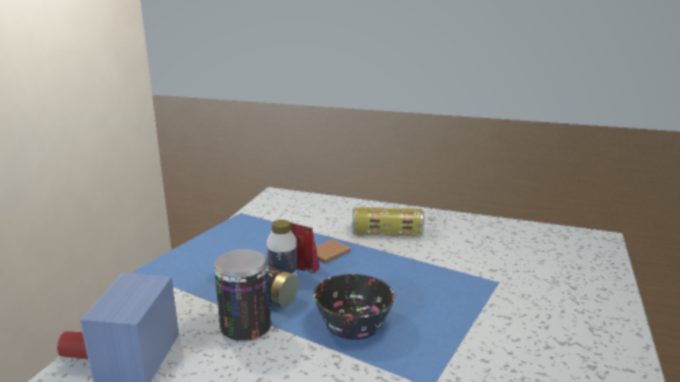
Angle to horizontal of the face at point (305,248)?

approx. 90 degrees

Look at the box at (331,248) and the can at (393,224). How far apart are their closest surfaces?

approx. 44 mm

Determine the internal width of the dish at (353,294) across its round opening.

approx. 109 mm

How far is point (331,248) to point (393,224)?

approx. 130 mm

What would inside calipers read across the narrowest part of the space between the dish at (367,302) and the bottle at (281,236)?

approx. 91 mm

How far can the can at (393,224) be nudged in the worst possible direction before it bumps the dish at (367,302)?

approx. 216 mm

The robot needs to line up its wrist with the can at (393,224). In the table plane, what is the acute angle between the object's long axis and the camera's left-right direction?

approx. 2 degrees

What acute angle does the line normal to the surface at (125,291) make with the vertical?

approx. 0 degrees

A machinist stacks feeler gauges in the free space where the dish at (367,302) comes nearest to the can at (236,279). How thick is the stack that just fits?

approx. 61 mm

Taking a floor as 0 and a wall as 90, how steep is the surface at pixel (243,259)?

approx. 0 degrees

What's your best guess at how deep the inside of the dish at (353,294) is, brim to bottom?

approx. 41 mm

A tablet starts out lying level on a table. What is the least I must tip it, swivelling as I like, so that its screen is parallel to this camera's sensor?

approx. 68 degrees

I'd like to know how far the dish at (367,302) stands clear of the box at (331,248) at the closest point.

approx. 127 mm

